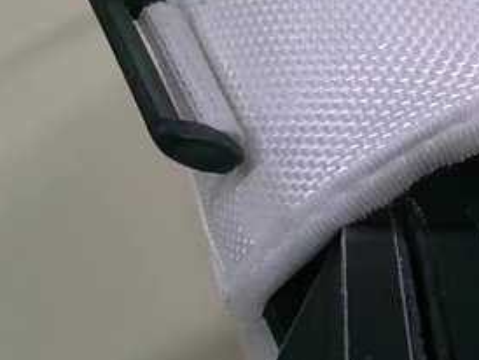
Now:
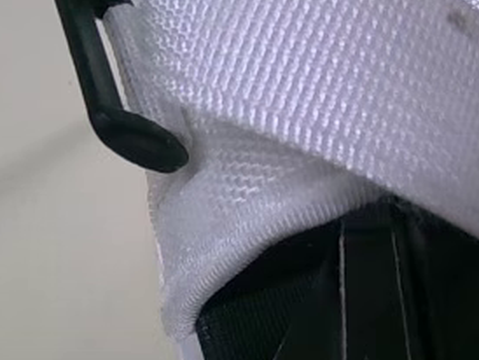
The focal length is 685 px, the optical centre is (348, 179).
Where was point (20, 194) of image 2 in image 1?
[91, 123]
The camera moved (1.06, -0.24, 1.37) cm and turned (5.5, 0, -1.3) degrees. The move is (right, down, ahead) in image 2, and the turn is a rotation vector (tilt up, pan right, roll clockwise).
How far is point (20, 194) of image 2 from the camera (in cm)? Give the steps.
Same point in image 1: (91, 123)
Lens distortion: small
Without the rotation = (91, 123) rotated by (-5.5, 0, 1.3) degrees = (93, 183)
Shift in x = 93 - 20 = 73 px
Pixels from centre = 93 - 348 = -255 px
Depth = (focal length × move right - pixels from centre × move ahead) / shift = (685 × 1.06 - (-255) × 1.37) / 73 = (726.1 - (-349.35)) / 73 = 1075.45 / 73 = 14.7 cm
